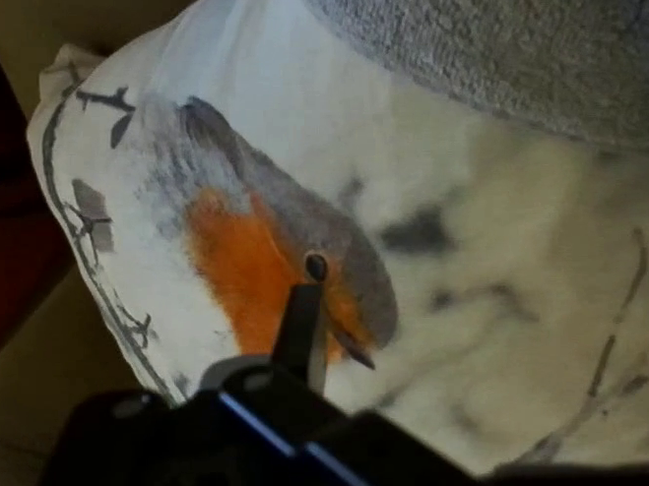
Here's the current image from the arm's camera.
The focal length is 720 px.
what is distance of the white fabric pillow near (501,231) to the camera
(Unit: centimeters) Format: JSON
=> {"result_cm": 21.2}
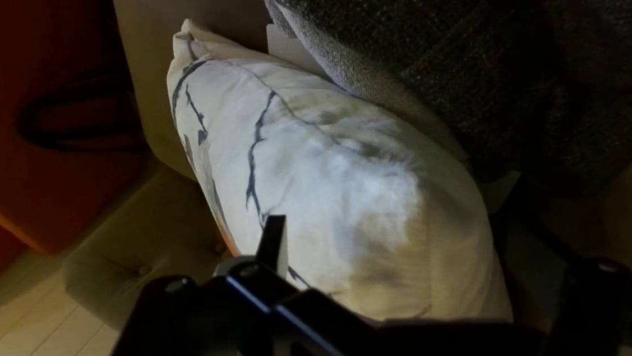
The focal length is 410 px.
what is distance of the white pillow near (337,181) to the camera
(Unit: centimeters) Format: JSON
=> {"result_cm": 16.9}
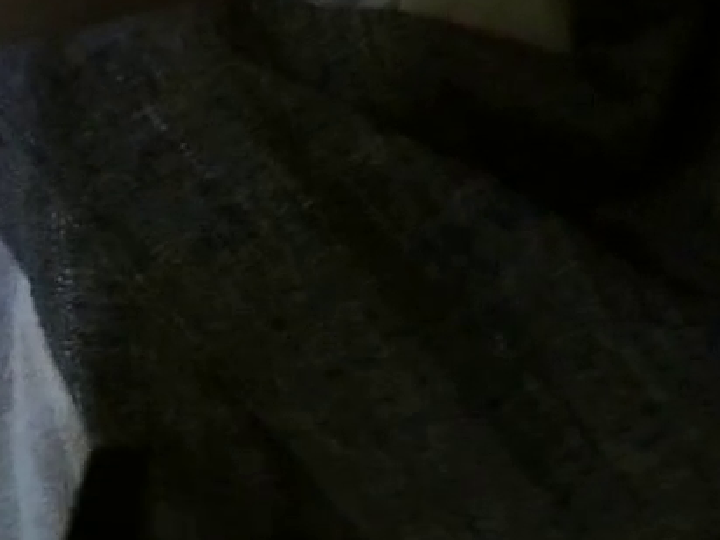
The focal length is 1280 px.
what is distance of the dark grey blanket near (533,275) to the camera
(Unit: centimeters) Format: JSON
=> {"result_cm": 55.4}
